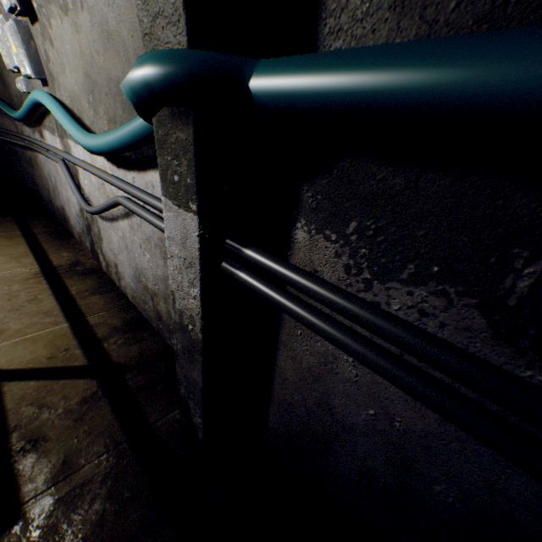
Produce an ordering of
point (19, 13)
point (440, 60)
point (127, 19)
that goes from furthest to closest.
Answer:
point (19, 13), point (127, 19), point (440, 60)

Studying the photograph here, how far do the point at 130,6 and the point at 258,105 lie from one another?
3.49ft

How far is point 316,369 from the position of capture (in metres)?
1.02

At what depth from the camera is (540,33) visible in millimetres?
347

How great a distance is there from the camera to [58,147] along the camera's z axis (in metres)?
3.08

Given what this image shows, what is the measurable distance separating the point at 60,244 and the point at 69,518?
3.30 m

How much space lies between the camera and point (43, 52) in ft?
7.65

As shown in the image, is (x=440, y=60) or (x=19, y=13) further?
(x=19, y=13)

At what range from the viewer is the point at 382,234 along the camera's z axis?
2.31ft

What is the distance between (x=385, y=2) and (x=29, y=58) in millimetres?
3301

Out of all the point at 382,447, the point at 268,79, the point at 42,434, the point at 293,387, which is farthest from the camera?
the point at 42,434

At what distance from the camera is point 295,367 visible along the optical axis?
1.10 m

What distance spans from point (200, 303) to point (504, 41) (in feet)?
3.36

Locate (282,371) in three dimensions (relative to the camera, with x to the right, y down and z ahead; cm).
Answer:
(5, 43, 117)

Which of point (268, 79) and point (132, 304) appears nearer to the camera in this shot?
point (268, 79)

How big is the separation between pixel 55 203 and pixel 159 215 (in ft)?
12.3

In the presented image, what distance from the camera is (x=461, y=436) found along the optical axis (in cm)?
70

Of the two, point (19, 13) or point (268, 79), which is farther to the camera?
point (19, 13)

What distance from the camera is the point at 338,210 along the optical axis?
77cm

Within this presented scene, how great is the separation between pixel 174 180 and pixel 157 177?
2.21 feet

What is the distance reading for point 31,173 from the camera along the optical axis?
14.8 ft

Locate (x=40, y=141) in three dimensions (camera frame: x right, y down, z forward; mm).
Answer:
(-2832, -1596, 3326)

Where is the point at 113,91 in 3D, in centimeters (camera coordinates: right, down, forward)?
(-93, -106, 160)
